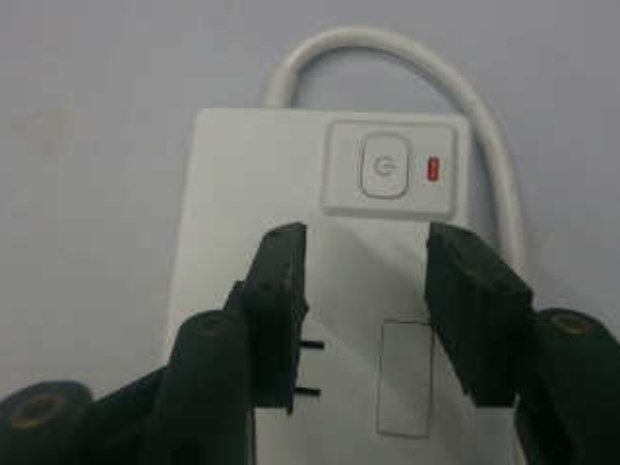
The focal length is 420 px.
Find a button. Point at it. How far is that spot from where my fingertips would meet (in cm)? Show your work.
Where the fingertips would meet: pixel (362, 256), depth ~ 11.2 cm
Button: pixel (384, 167), depth ~ 12.1 cm
Forward = object depth - fingertip depth = 12.1 - 11.2 = 0.9 cm
Right of the fingertips ~ 0.7 cm
Down from the fingertips ~ -2.5 cm
Total distance = sqrt(forward**2 + right**2 + down**2) = sqrt(0.9**2 + 0.7**2 + (-2.5)**2) = 2.7 cm
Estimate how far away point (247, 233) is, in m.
0.125
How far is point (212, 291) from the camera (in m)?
0.123
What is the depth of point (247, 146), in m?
0.130
